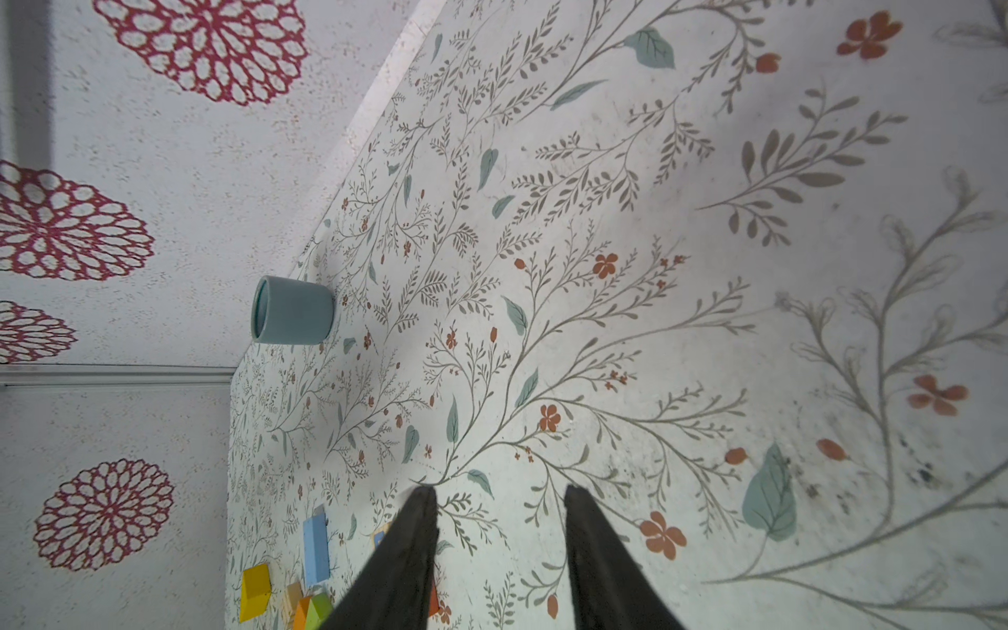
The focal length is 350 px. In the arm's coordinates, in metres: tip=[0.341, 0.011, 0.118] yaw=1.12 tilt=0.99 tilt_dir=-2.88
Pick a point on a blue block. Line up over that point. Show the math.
Blue block: pixel (316, 541)
Going straight down, the gripper lands at: (652, 454)
Error right in the image ~ -0.367 m
Error up in the image ~ -0.122 m
Image right, in the arm's axes = (cos(yaw), sin(yaw)) = (cos(1.12), sin(1.12)) = (0.436, 0.900)
Image up, in the arm's axes = (-sin(yaw), cos(yaw)) = (-0.900, 0.436)
Move = error right * image right + error up * image up = -0.367 * (0.436, 0.900) + (-0.122) * (-0.900, 0.436) = (-0.050, -0.383) m
Target = tip + move = (0.341, 0.011) + (-0.050, -0.383) = (0.291, -0.372) m
Distance to move = sqrt((-0.050)**2 + (-0.383)**2) = 0.386 m
Lined up before the move (within 0.02 m)? 0.386 >= 0.02, so no
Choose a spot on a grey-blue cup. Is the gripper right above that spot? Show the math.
Grey-blue cup: pixel (292, 305)
Going straight down, the gripper lands at: (652, 454)
Error right in the image ~ -0.381 m
Error up in the image ~ 0.120 m
Image right, in the arm's axes = (cos(yaw), sin(yaw)) = (cos(1.12), sin(1.12)) = (0.436, 0.900)
Image up, in the arm's axes = (-sin(yaw), cos(yaw)) = (-0.900, 0.436)
Move = error right * image right + error up * image up = -0.381 * (0.436, 0.900) + 0.120 * (-0.900, 0.436) = (-0.274, -0.291) m
Target = tip + move = (0.341, 0.011) + (-0.274, -0.291) = (0.067, -0.280) m
Distance to move = sqrt((-0.274)**2 + (-0.291)**2) = 0.400 m
Lined up (within 0.02 m)? 0.400 >= 0.02, so no
